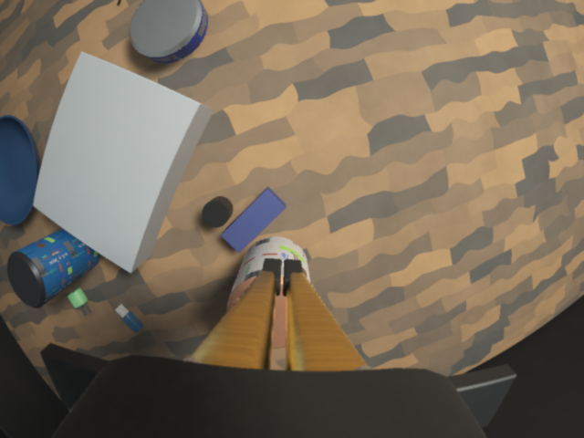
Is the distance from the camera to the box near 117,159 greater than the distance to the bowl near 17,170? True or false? False.
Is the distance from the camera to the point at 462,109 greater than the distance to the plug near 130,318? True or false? False.
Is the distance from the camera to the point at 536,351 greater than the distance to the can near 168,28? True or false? True.
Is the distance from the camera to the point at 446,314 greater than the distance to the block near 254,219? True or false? True.
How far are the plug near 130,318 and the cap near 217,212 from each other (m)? 0.209m.
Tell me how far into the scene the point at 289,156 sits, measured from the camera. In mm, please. 309mm.
